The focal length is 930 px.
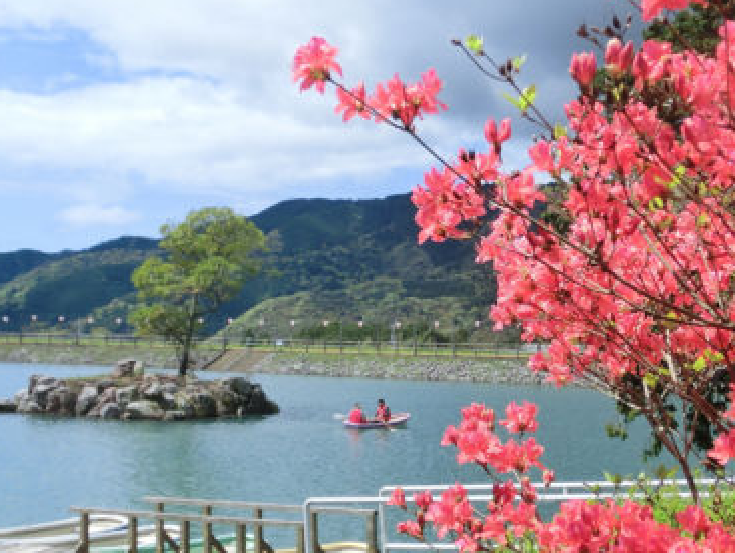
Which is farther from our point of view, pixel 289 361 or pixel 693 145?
pixel 289 361

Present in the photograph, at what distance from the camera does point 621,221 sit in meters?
3.52

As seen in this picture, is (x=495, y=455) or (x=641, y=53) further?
(x=495, y=455)

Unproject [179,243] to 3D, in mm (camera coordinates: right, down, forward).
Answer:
(-10426, -1763, 53278)

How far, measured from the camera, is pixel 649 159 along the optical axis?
3.05m

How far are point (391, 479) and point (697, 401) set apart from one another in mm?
22270

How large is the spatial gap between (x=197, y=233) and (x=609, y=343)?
1998 inches

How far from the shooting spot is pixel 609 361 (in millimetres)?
4142

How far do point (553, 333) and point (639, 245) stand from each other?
579 millimetres

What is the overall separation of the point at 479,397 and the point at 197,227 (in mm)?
18759

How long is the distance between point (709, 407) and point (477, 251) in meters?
1.14

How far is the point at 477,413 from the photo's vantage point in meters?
4.06

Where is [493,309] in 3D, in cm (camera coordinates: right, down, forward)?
(59, 15, 427)

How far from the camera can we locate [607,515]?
3216mm

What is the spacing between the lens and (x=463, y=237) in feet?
11.3

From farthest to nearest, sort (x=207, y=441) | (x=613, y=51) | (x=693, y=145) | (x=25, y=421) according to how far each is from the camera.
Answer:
(x=25, y=421) → (x=207, y=441) → (x=693, y=145) → (x=613, y=51)

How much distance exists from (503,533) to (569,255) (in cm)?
125

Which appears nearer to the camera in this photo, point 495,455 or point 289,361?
point 495,455

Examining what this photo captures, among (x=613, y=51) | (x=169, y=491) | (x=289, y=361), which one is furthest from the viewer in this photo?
(x=289, y=361)

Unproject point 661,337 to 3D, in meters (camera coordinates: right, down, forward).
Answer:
(1.25, 0.26, 3.84)

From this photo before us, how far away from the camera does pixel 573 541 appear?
3178 millimetres

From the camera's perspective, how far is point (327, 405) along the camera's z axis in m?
48.6

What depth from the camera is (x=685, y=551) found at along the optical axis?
9.38ft
